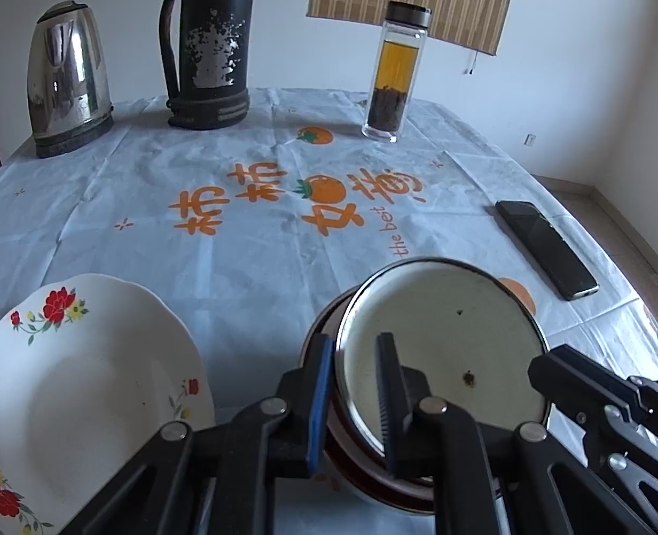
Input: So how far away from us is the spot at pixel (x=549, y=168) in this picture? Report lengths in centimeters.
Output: 225.7 centimeters
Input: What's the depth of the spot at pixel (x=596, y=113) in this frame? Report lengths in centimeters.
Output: 186.6 centimeters
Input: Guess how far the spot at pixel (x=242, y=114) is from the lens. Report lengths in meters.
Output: 0.464 meters
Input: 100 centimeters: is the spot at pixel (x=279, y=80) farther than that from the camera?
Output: Yes
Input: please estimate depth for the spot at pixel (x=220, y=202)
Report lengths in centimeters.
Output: 31.3 centimeters
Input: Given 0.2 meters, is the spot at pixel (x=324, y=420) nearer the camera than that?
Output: Yes
